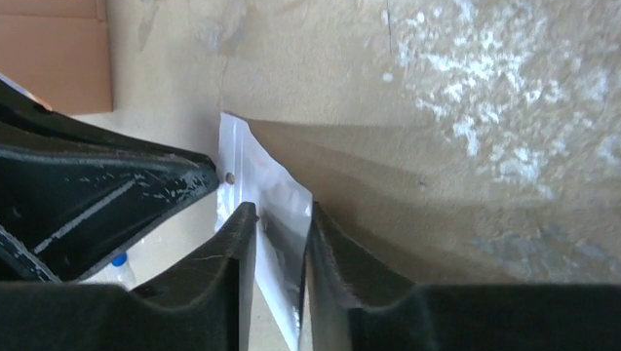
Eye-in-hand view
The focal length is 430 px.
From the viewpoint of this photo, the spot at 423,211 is 12 centimetres away.
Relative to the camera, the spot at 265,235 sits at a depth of 16 centimetres.
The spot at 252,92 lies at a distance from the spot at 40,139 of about 8 centimetres.
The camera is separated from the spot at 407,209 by 12 centimetres.
